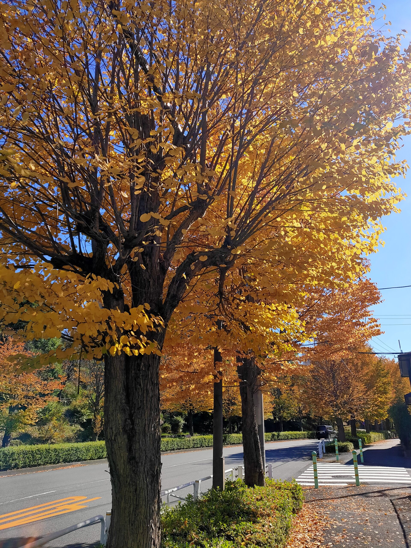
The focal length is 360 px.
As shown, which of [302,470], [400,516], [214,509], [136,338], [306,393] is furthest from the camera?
[306,393]

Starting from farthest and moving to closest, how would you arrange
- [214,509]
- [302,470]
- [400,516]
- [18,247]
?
[302,470] > [400,516] > [214,509] > [18,247]

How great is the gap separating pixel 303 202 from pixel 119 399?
3.15 metres

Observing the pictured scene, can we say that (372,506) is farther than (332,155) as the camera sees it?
Yes

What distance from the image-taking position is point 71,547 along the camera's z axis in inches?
247

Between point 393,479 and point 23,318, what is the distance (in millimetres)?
14093

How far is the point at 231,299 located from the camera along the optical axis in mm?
5828

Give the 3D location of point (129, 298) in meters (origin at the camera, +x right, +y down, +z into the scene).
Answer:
(-1.16, 0.37, 5.57)

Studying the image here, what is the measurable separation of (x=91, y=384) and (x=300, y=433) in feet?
83.3

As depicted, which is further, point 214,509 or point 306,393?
point 306,393

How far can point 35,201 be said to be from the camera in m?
4.05

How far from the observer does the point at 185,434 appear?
33.6 metres

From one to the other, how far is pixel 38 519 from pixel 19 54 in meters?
9.39

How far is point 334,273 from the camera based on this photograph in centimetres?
507

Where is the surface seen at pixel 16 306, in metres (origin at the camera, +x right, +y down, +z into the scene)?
(-1.58, 0.27, 3.04)

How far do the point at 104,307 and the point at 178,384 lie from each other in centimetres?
640

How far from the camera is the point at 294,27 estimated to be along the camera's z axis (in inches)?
160

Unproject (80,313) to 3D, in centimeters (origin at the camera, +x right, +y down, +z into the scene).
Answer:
(-100, 31, 290)

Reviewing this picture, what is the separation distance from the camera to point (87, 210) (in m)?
3.97

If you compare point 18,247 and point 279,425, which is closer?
point 18,247

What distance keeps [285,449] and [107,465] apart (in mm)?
13982

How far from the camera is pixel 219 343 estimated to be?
6406mm

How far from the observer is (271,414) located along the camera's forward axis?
3981cm
